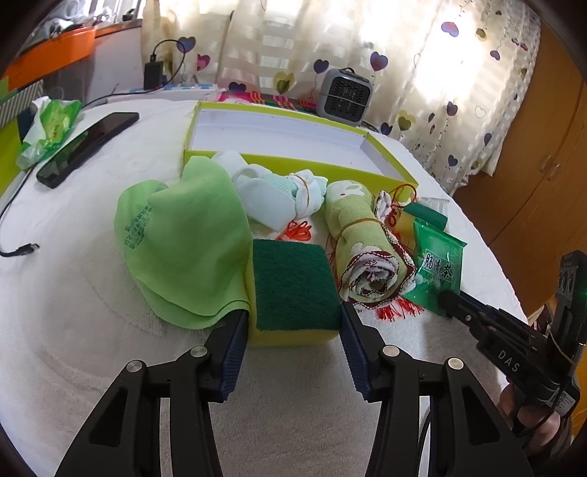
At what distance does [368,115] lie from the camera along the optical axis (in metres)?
0.600

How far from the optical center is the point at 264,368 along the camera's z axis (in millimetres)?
111

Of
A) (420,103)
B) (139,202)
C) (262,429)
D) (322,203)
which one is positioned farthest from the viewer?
(420,103)

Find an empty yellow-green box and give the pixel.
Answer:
[294,167]

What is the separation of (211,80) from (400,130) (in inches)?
24.47

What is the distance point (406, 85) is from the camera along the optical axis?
1.531ft

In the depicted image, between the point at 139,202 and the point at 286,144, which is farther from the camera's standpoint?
the point at 286,144

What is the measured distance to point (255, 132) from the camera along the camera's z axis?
27.8cm

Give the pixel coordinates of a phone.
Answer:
[88,147]

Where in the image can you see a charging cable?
(22,250)

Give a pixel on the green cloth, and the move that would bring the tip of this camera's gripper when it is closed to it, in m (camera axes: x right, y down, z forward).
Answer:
(183, 246), offset (-0.057, -0.036, -0.022)

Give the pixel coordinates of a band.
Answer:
(358, 221)

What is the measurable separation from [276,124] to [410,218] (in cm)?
22.6

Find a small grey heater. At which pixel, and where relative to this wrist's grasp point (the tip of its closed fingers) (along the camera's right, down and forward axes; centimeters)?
(345, 97), offset (11.8, -37.5, 28.6)

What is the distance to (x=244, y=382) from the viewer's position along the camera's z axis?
10.3 centimetres

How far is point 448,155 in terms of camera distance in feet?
2.412

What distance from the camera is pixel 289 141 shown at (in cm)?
28.5

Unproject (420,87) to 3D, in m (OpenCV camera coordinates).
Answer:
(0.418, -0.530, 0.508)

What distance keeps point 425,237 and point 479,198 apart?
0.976 m

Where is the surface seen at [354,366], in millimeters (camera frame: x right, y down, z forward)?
(26, 49, 84)

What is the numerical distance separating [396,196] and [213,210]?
0.235 m

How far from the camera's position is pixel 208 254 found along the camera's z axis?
11.5cm

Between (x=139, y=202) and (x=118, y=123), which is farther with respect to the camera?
(x=118, y=123)
